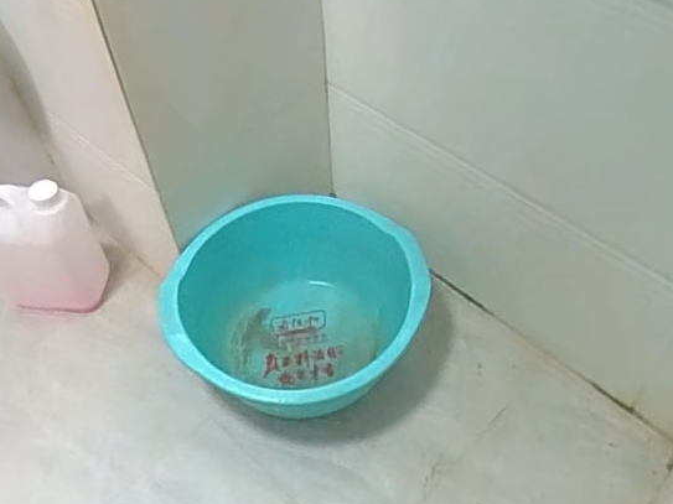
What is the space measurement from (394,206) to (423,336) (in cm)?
20.8

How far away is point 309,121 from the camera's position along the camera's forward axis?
104.3 cm

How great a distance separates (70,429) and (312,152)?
537 mm

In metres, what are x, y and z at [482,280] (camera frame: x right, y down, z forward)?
(0.221, 0.043, 1.043)

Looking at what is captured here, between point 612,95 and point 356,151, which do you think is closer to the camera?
point 612,95

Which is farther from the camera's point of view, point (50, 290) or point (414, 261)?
point (50, 290)

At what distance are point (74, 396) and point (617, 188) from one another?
2.574 feet

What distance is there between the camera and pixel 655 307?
0.83 metres

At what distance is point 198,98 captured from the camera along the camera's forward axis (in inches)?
41.02

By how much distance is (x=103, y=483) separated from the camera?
92.4cm

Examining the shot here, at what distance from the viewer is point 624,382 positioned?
93.9 centimetres

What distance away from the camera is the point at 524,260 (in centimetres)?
95.8

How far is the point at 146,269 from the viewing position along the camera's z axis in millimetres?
1147

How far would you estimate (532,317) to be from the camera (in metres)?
1.01

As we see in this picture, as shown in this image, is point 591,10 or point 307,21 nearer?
point 591,10

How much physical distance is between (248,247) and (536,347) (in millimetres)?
459

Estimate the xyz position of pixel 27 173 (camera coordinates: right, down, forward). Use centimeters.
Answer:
(-47.2, -11.9, 106.1)

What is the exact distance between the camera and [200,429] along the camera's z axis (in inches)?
38.29

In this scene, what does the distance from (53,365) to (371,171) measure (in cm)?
56.4

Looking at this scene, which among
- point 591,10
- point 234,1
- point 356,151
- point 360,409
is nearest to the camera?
point 591,10

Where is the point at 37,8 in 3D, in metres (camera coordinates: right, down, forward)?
(-0.343, -0.280, 0.798)

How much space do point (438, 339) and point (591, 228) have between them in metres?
0.31

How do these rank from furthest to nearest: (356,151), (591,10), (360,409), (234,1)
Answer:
1. (356,151)
2. (360,409)
3. (234,1)
4. (591,10)
